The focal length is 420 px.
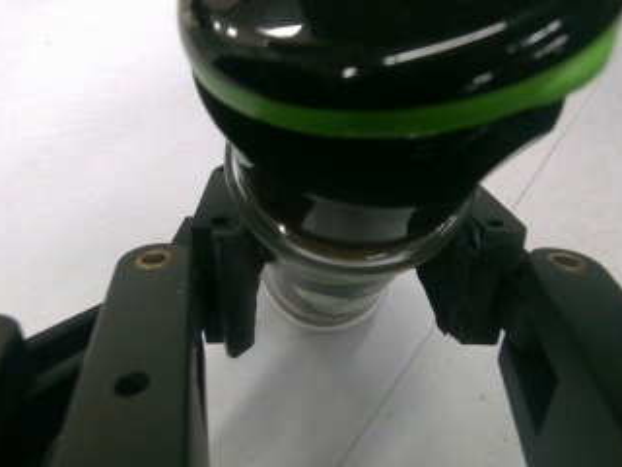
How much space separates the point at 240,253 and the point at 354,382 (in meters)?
0.09

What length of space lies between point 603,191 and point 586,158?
0.02 metres

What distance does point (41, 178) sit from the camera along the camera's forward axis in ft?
0.51

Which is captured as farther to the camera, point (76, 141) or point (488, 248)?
point (76, 141)

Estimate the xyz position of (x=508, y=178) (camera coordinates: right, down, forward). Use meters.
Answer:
(0.079, -0.022, 0.169)

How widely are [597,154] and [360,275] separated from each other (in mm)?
164

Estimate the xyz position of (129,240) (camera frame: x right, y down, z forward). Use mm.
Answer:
(-64, 2, 148)

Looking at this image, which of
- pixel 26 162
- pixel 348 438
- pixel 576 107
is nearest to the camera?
pixel 348 438

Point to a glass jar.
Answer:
[339, 238]

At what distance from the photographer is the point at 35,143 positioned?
6.26 inches

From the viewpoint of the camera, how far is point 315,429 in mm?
131

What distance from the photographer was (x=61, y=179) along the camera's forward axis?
15.5 cm

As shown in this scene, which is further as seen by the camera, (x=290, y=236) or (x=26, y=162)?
(x=26, y=162)

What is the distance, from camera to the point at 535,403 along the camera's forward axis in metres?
0.06

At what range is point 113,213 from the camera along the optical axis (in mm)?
152

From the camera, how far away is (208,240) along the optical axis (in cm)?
6.8

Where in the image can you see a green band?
(403,117)

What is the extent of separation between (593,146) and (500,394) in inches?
4.49

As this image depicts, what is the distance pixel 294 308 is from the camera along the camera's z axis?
0.363 ft
